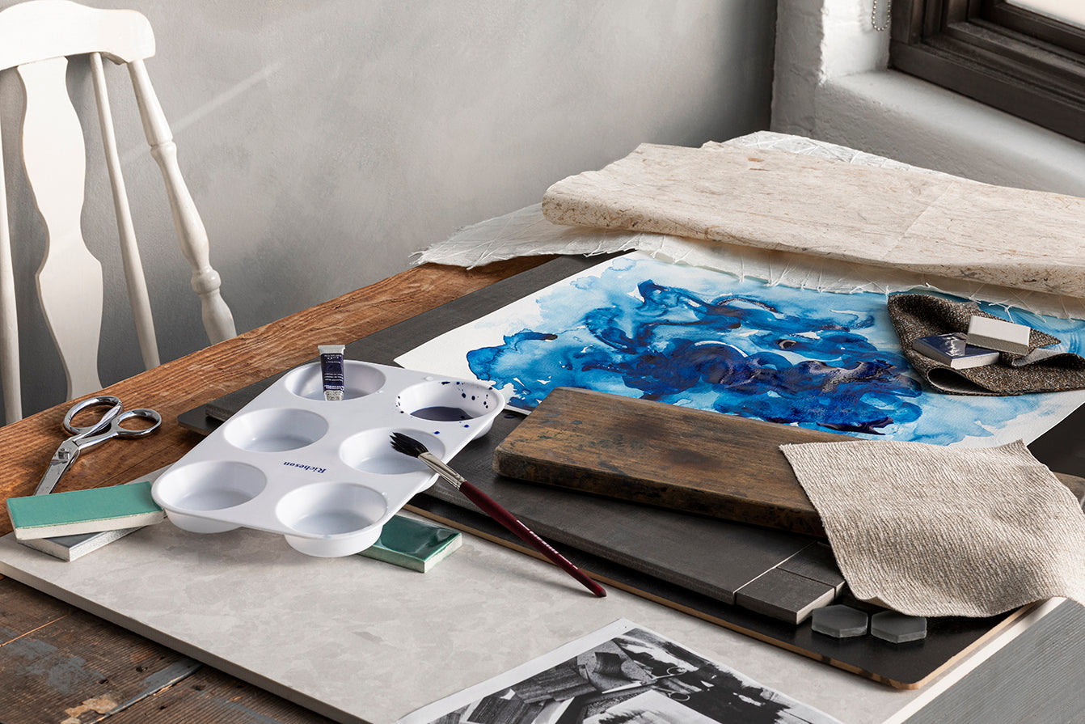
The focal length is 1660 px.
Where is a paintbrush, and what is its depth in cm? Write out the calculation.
Pixel: (489, 508)
Opposite edges: (394, 432), (605, 594)
Size in the image = sqrt((605 - 394)^2 + (594 - 432)^2) = 266 px
Actual size ≈ 16.9 cm
Depth = focal length * actual size / size in the image = 1660 * 16.9 / 266 = 105.5 cm
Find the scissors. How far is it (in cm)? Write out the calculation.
Pixel: (94, 435)
Opposite edges: (34, 491), (149, 409)
Size in the image = sqrt((149 - 34)^2 + (491 - 409)^2) = 141 px
Actual size ≈ 10.4 cm
Depth = focal length * actual size / size in the image = 1660 * 10.4 / 141 = 122.4 cm
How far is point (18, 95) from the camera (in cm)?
157.4
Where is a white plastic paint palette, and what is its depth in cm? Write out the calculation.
Pixel: (324, 455)
Opposite edges: (162, 507), (500, 400)
Size in the image = sqrt((500 - 162)^2 + (507 - 400)^2) = 355 px
Actual size ≈ 23.8 cm
Depth = focal length * actual size / size in the image = 1660 * 23.8 / 355 = 111.3 cm
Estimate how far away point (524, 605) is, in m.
1.013
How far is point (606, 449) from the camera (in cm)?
111.5
